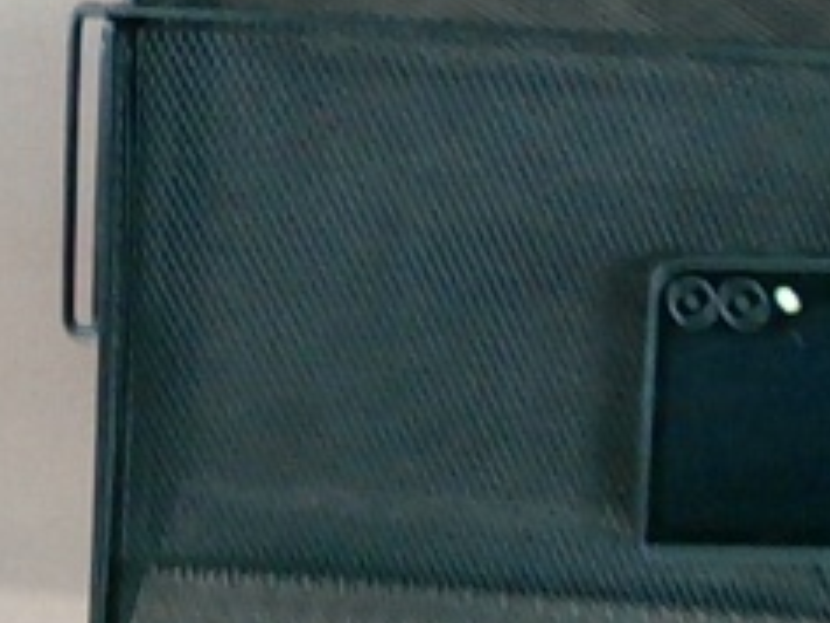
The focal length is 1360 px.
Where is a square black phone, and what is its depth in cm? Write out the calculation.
Pixel: (782, 362)
Edges: (778, 544), (788, 261)
Size in the image = sqrt((788 - 778)**2 + (544 - 261)**2) = 283 px
Physical size ~ 7.8 cm
Depth = focal length * physical size / size in the image = 1360 * 7.8 / 283 = 37.5 cm
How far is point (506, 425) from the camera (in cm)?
37.9
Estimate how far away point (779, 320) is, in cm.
35.4
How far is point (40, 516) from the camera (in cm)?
53.1
